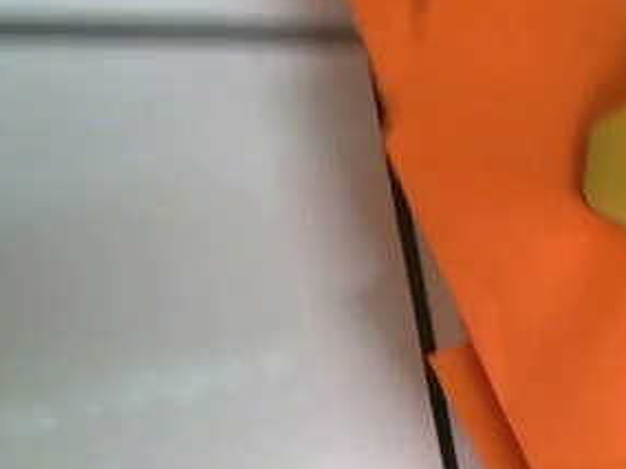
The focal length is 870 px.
**I want to know how far pixel (545, 348) is from the camera. Give it in centimeters. Leave out the unit.**
14.4

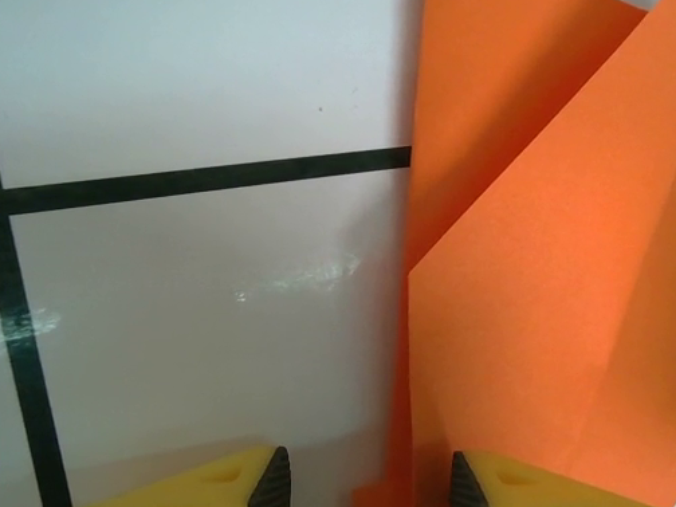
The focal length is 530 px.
**I want to know how far pixel (667, 114) is from the camera. Give it in centimeters. Leave out the unit.**
12.2

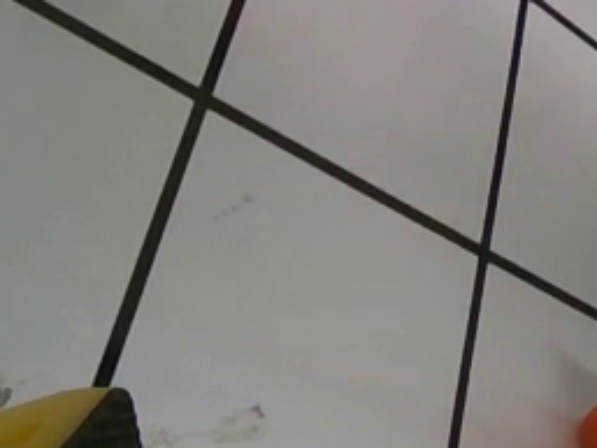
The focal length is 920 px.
**I want to know how far pixel (114, 128) is from the camera. Give it in centimeters. Leave out the unit.**
21.4

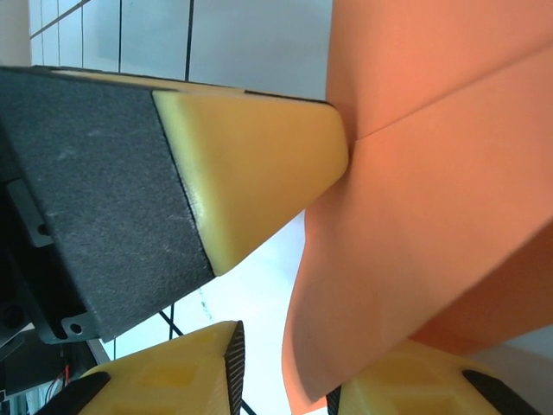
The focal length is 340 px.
**I want to know how far pixel (223, 25) is from the camera. Give it in centimeters. Leave out the unit.**
14.1

